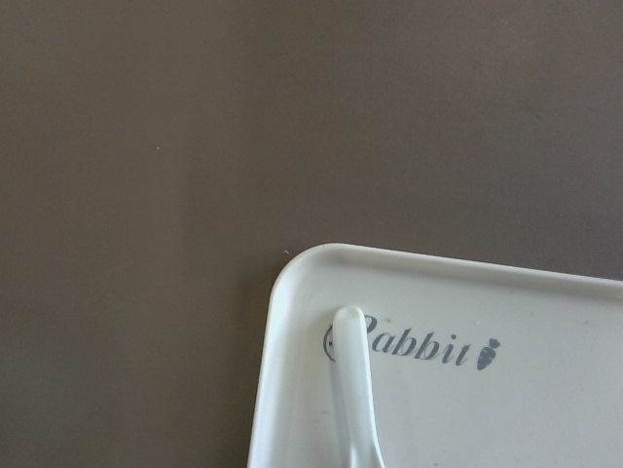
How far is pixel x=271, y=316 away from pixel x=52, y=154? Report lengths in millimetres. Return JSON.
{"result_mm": 170}
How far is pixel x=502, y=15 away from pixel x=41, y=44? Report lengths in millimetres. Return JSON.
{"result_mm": 271}
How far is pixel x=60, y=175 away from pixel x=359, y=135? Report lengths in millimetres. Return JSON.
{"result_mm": 181}
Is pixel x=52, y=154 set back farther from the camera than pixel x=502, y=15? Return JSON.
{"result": true}
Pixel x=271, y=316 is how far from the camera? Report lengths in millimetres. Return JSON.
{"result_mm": 231}
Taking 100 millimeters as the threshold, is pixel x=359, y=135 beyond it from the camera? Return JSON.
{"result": true}
